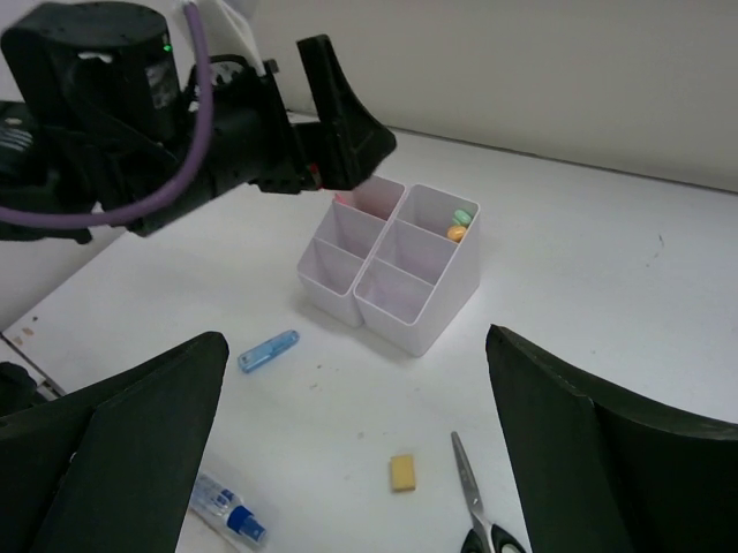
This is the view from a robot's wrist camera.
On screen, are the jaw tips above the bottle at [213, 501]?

Yes.

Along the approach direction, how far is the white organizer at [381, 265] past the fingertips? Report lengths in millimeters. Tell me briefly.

That'd be 284mm.

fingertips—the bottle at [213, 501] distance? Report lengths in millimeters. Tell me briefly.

Approximately 422mm.

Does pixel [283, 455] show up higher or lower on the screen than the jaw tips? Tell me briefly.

In the photo, pixel [283, 455] appears lower than the jaw tips.

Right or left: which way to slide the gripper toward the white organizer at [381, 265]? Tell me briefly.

Confirmed: right.

